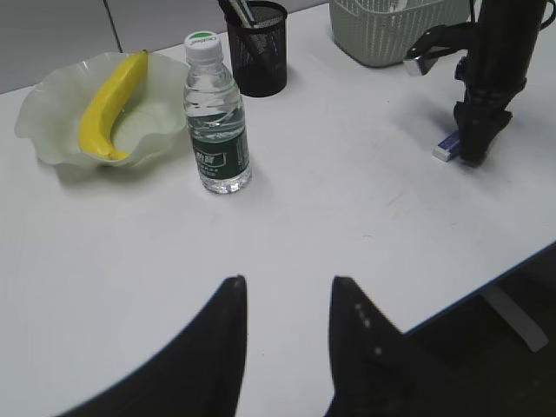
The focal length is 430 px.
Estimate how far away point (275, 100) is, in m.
0.598
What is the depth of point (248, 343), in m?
0.366
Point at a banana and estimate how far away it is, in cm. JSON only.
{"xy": [110, 97], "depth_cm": 54.2}
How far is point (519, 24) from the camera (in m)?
0.386
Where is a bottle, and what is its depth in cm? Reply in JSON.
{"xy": [213, 103], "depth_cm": 39.9}
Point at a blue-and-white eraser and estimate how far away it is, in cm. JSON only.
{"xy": [446, 149], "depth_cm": 50.3}
